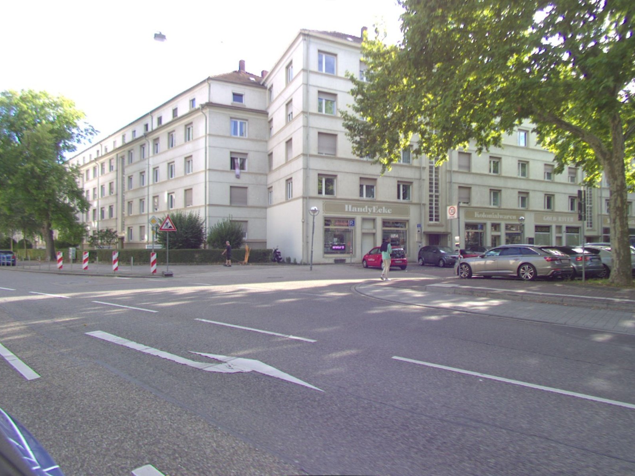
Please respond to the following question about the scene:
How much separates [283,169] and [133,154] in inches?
965

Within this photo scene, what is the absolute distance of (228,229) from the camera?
29.8 meters

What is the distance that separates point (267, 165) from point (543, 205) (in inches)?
1087

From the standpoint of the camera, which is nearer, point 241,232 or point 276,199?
point 241,232

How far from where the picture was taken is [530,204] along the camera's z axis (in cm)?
3825

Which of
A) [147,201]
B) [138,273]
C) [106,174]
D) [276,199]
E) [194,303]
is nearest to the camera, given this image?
[194,303]

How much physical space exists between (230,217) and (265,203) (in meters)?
3.48

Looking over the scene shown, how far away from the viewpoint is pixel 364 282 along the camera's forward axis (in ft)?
53.3

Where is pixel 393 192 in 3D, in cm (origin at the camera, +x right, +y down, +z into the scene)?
(617, -352, 3174)

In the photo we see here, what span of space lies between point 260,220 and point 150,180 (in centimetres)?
1561

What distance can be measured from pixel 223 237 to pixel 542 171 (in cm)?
3193

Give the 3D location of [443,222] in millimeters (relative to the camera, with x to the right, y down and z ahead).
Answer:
(10933, -1313, 33904)

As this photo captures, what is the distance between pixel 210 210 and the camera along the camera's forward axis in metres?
34.8

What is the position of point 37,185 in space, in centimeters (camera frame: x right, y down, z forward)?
(-2618, -475, 3810)

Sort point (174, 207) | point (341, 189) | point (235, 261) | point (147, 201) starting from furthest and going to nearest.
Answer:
1. point (147, 201)
2. point (174, 207)
3. point (341, 189)
4. point (235, 261)

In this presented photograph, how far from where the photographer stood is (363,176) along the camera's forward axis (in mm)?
30664

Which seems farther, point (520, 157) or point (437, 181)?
point (520, 157)

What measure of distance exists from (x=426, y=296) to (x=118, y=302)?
8.65m

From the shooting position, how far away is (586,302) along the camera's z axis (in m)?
9.91

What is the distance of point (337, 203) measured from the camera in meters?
29.7

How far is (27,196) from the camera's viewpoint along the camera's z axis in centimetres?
3879

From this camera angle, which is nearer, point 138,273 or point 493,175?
point 138,273

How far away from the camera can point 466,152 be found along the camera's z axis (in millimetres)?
35090
